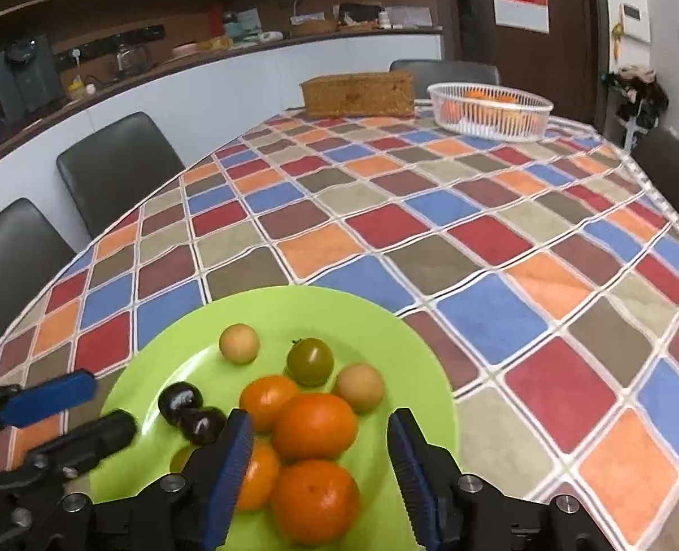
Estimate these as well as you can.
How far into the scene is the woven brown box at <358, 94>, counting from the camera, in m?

around 0.718 m

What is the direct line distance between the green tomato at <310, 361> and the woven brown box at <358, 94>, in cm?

around 70.3 cm

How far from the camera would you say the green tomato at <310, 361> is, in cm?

around 19.4 cm

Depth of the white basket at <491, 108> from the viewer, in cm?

around 54.7 cm

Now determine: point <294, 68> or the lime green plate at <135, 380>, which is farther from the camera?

point <294, 68>

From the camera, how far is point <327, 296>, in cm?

around 24.4 cm

